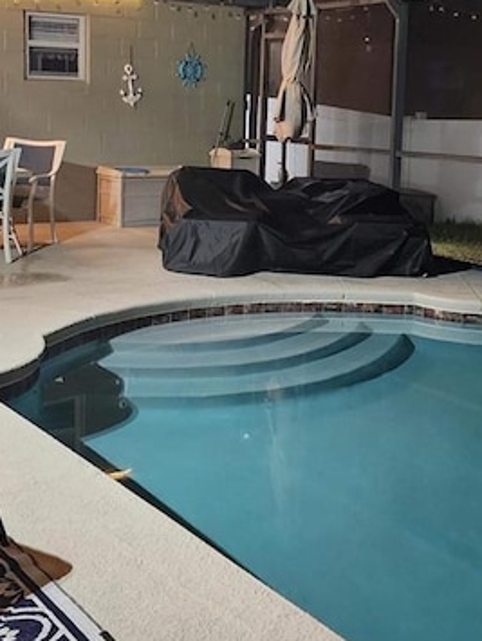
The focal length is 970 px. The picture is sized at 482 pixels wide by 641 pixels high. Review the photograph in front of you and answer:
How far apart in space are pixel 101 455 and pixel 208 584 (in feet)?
6.30

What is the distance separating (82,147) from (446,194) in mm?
4535

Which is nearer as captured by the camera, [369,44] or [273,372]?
[273,372]

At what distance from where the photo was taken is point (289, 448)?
474 cm

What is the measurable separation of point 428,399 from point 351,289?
1575 mm

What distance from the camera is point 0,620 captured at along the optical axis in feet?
8.06

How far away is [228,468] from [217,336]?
6.40ft

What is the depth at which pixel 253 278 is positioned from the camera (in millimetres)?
7161

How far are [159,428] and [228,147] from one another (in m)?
6.93

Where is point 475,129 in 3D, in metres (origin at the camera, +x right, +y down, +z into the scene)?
(2.88, -2.35, 11.57)

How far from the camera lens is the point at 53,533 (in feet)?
9.58

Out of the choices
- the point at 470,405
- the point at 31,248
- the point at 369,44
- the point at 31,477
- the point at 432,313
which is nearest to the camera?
the point at 31,477

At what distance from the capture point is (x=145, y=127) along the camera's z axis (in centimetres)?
1087

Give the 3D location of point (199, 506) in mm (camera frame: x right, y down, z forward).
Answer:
(-166, 742, 4056)

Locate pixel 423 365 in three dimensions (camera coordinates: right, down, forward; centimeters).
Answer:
(113, 27, 601)

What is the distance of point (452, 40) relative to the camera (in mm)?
12018

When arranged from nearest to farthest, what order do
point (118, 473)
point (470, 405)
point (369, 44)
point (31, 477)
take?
point (31, 477) → point (118, 473) → point (470, 405) → point (369, 44)

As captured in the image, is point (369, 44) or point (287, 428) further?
point (369, 44)

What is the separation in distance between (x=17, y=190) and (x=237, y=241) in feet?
7.96

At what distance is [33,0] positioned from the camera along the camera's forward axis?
9.93 meters

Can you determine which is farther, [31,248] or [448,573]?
[31,248]

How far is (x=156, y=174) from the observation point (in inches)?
399

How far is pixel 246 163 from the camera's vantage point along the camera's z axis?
36.0 ft
